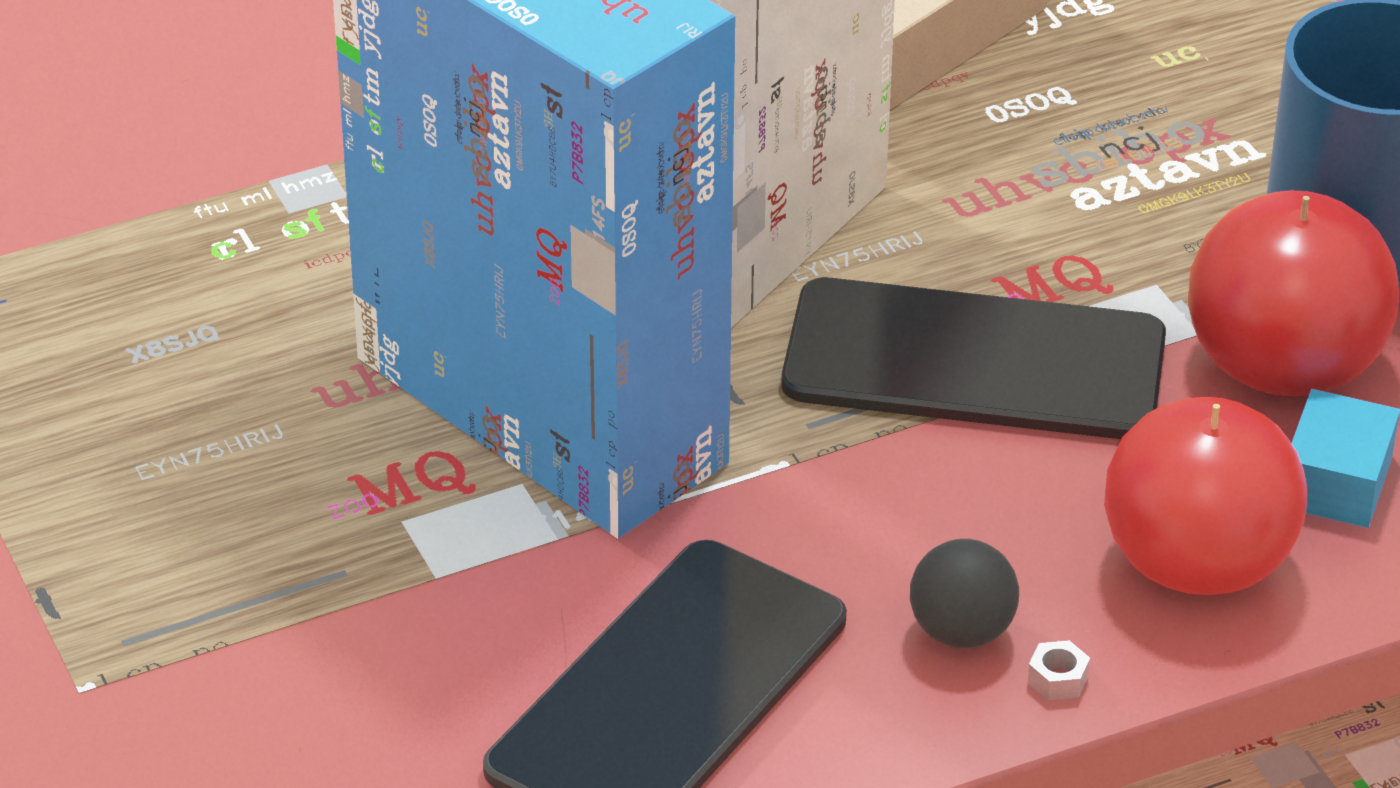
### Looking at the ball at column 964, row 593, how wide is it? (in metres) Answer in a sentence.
From the image, the width of the ball at column 964, row 593 is estimated at 0.04 metres.

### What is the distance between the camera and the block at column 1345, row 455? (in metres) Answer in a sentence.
The camera is separated from the block at column 1345, row 455 by 1.49 metres.

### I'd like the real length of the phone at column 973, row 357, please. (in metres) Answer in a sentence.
Measured along its longest side, the phone at column 973, row 357 is about 0.15 metres.

